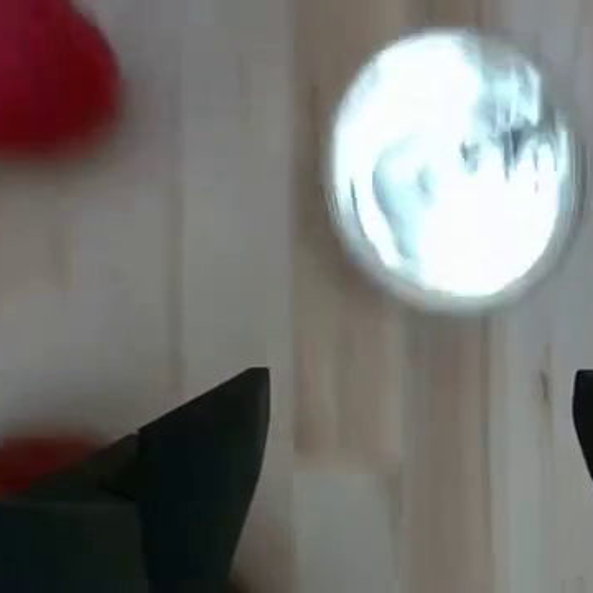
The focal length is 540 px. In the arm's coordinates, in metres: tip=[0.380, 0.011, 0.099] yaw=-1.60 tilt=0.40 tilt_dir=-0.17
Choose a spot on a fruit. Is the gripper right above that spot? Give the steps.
Fruit: at (0, 73)
Going straight down, the gripper lands at: (384, 354)
Error right in the picture ≈ -0.119 m
Error up in the picture ≈ 0.088 m
Picture right, in the arm's axes = (cos(yaw), sin(yaw)) = (cos(-1.60), sin(-1.60)) = (-0.029, -1.000)
Picture up, in the arm's axes = (-sin(yaw), cos(yaw)) = (1.000, -0.029)
Move = error right × picture right + error up × picture up = -0.119 × (-0.029, -1.000) + 0.088 × (1.000, -0.029) = (0.091, 0.116) m
Target = tip + move = (0.380, 0.011) + (0.091, 0.116) = (0.471, 0.127) m
Distance to move = √(0.091² + 0.116²) = 0.147 m
Lined up (within 0.02 m)? 0.147 ≥ 0.02, so no
